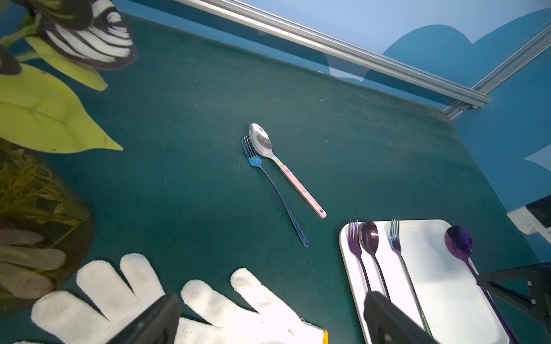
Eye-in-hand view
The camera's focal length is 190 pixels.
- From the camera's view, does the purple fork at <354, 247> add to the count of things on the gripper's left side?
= no
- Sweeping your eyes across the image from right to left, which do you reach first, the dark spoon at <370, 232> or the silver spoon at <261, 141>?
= the dark spoon
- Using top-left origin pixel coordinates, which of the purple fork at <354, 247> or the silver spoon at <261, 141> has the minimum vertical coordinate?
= the silver spoon
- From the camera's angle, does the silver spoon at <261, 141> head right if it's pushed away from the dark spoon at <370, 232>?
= no
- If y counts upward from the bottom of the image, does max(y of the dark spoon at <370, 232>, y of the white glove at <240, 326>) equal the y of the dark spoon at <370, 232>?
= yes
